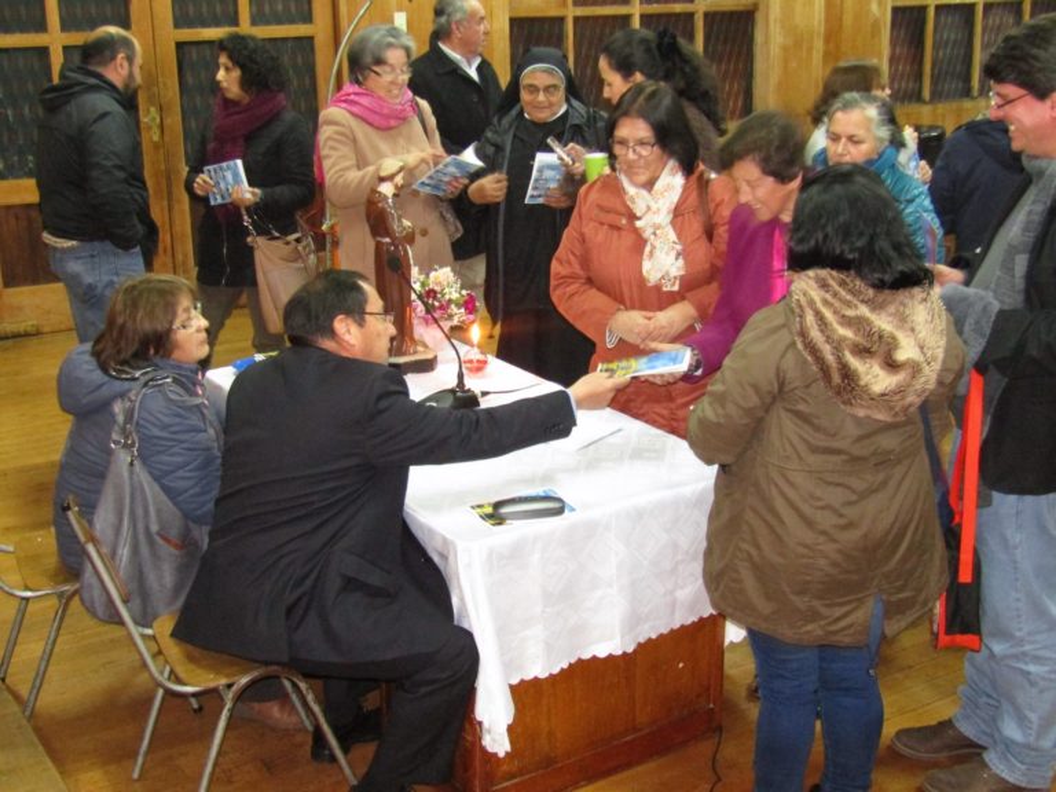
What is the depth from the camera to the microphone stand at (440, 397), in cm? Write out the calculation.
Edges: (388, 250), (458, 409)
Actual size parallel to the image plane ≈ 41.8 cm
Size in pixels = √((458 - 388)² + (409 - 250)²) = 174 px
Focal length ≈ 1220 px
Distance = focal length × actual size / size in pixels = 1220 × 41.8 / 174 = 293.1 cm
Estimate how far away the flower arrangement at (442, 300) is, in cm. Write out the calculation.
Edges: (414, 267), (457, 326)
Actual size parallel to the image plane ≈ 19.8 cm
Size in pixels = √((457 - 414)² + (326 - 267)²) = 73 px
Distance = focal length × actual size / size in pixels = 1220 × 19.8 / 73 = 330.9 cm
